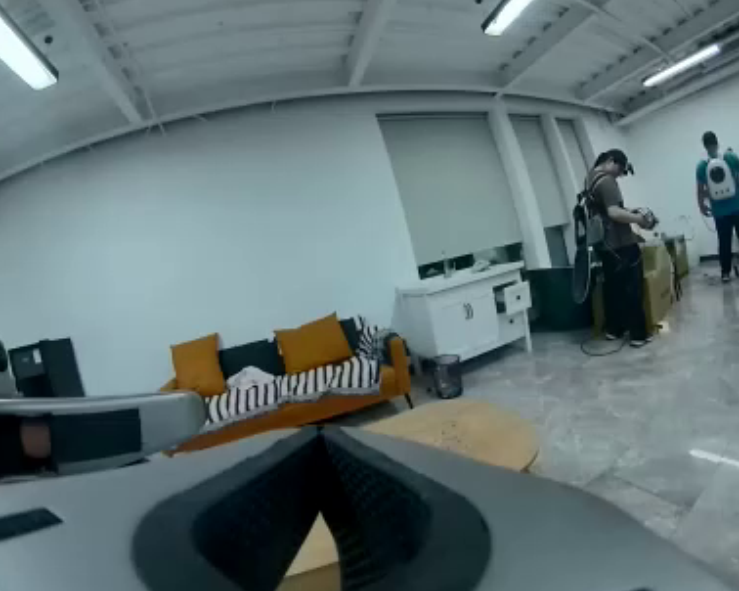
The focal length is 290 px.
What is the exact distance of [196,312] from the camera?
2.071 meters

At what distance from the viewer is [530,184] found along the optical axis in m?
3.231

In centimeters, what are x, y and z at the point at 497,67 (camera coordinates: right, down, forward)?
(152.5, -252.6, 274.7)

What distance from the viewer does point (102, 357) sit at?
179.9cm

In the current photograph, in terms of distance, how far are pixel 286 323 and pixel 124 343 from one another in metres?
1.353

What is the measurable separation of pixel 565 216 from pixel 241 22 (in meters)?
4.217

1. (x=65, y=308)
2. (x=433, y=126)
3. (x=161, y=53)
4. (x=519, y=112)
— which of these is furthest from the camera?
(x=519, y=112)

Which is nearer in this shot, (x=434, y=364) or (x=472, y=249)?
(x=434, y=364)

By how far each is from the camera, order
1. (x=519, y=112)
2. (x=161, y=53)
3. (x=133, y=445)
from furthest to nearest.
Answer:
(x=519, y=112)
(x=161, y=53)
(x=133, y=445)

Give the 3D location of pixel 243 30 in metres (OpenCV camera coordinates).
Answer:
(-0.825, -1.869, 1.505)

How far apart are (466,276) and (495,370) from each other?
793mm

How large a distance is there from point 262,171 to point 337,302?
1.279m

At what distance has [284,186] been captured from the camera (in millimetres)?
2307

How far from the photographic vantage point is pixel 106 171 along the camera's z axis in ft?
5.882

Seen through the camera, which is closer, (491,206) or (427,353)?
(427,353)

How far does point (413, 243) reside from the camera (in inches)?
112.13

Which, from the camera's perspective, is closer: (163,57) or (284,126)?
(163,57)

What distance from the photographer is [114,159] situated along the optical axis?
181.3 cm

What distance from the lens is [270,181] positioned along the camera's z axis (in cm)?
226.9

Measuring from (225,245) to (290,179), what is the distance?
783 millimetres

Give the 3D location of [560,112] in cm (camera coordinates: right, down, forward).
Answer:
(281.1, -254.9, 352.2)

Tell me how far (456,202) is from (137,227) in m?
3.036

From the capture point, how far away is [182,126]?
6.607 ft
